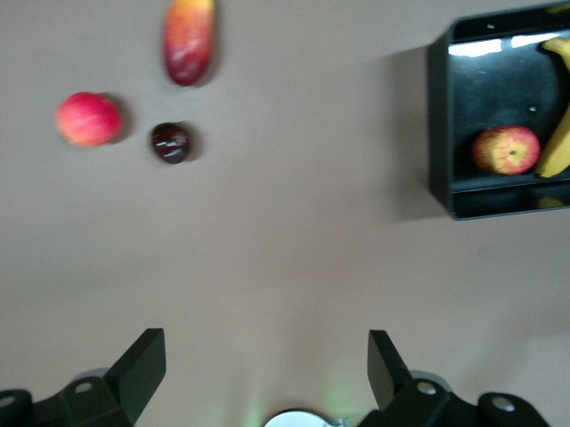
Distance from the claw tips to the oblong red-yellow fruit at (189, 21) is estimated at 434 mm.
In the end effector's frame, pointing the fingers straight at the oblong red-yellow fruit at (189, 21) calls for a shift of 117 mm left and 288 mm up.
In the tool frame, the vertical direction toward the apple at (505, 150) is up.
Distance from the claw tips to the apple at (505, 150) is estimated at 446 mm.
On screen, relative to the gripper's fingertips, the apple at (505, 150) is higher.
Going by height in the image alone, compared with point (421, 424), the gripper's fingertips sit higher.
